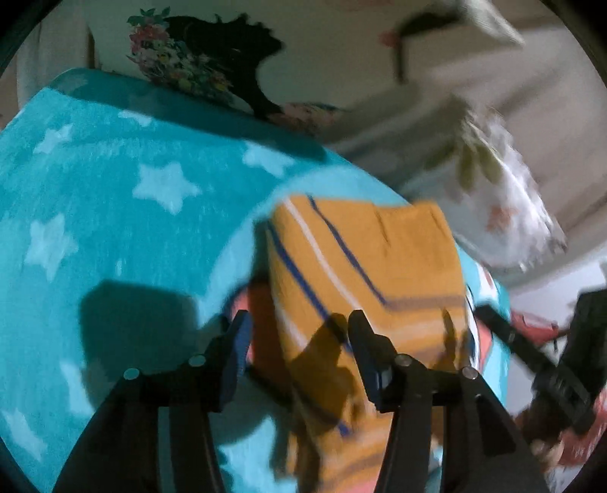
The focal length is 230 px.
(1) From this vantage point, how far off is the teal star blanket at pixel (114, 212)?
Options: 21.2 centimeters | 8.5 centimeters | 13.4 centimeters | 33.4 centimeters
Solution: 13.4 centimeters
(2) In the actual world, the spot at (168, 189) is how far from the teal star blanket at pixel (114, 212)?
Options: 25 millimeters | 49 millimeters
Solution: 49 millimeters
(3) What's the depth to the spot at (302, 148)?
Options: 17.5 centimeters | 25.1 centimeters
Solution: 25.1 centimeters
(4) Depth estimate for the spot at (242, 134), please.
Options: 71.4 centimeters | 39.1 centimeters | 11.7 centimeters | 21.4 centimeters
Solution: 21.4 centimeters
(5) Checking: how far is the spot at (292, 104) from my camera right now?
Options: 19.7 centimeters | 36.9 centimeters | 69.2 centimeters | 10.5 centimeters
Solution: 19.7 centimeters
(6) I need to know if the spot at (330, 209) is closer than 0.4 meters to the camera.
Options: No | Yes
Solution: Yes
